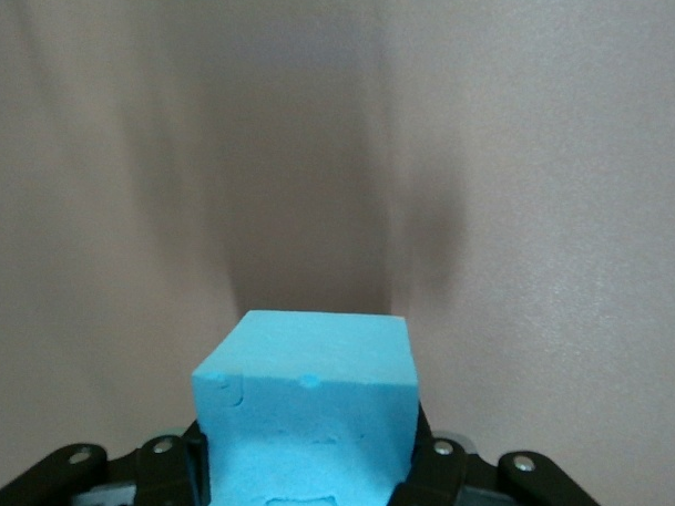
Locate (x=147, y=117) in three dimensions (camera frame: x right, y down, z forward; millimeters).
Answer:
(-85, -61, 194)

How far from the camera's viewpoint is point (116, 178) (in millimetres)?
205

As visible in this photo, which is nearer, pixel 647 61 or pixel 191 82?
pixel 647 61

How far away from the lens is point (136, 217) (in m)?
0.208

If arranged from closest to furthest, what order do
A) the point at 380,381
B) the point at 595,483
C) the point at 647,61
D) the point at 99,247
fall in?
the point at 380,381 < the point at 647,61 < the point at 595,483 < the point at 99,247

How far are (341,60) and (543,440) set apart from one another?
18.3 cm

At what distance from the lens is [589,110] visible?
0.152 metres

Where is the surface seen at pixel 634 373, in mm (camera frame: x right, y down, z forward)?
(121, 49, 170)

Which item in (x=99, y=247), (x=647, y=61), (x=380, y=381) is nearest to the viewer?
(x=380, y=381)

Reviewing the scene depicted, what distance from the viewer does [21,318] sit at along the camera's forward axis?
240 mm

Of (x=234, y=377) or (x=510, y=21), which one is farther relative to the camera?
(x=510, y=21)

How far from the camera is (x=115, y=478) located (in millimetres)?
106

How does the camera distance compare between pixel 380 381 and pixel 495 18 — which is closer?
pixel 380 381

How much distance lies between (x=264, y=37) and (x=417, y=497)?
0.169 meters

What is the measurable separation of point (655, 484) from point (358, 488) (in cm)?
14.9

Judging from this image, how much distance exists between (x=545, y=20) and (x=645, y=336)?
0.413ft

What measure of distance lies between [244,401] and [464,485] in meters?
0.060

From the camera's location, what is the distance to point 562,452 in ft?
0.607

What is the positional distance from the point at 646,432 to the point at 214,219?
0.208m

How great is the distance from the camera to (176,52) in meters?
0.184

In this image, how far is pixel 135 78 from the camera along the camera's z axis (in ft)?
0.626

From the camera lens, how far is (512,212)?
16.7cm

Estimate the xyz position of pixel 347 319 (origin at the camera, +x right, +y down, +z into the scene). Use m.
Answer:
(0.004, 0.025, 0.162)
